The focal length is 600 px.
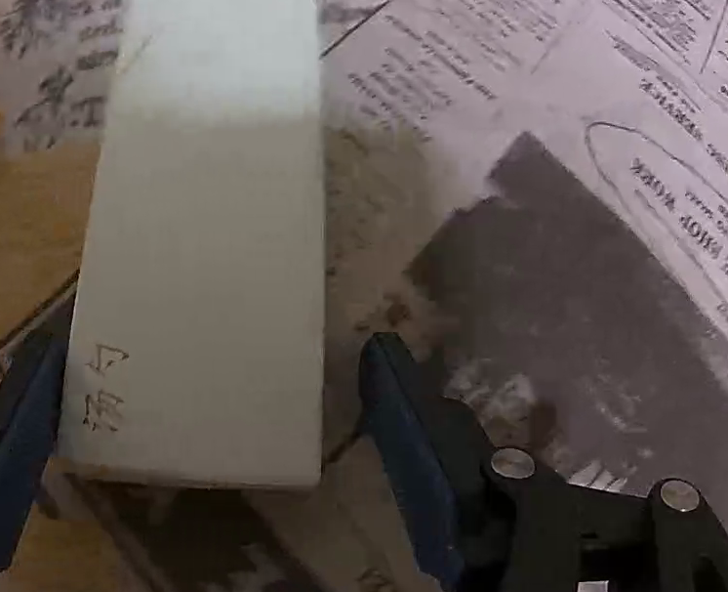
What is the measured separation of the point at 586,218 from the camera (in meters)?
0.138

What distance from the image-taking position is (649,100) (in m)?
0.152

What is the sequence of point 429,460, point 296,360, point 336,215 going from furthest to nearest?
point 336,215 > point 296,360 > point 429,460

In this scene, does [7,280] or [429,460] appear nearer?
[429,460]

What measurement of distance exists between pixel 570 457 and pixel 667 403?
0.029m

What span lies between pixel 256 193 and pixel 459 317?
50 mm

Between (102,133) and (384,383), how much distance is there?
3.42 inches

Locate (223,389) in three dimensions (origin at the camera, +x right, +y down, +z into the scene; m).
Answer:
(-0.025, 0.017, 0.106)

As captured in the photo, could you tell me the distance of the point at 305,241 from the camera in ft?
0.384

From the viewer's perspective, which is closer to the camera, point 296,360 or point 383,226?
point 296,360

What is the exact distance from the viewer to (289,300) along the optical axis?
113mm

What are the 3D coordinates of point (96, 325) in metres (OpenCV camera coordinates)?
(-0.050, 0.007, 0.106)

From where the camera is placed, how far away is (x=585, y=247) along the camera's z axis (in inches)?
5.34

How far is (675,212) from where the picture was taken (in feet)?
0.467

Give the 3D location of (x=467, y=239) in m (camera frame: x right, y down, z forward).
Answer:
(0.023, -0.012, 0.132)

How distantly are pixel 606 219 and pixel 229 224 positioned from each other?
0.296 ft

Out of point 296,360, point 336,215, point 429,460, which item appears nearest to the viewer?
point 429,460

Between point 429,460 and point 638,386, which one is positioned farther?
point 638,386

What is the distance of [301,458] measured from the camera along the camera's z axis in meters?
0.105

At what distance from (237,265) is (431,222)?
0.148 feet

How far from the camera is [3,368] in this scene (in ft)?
0.361

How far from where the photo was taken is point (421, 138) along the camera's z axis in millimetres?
138

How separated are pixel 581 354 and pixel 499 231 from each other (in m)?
0.034
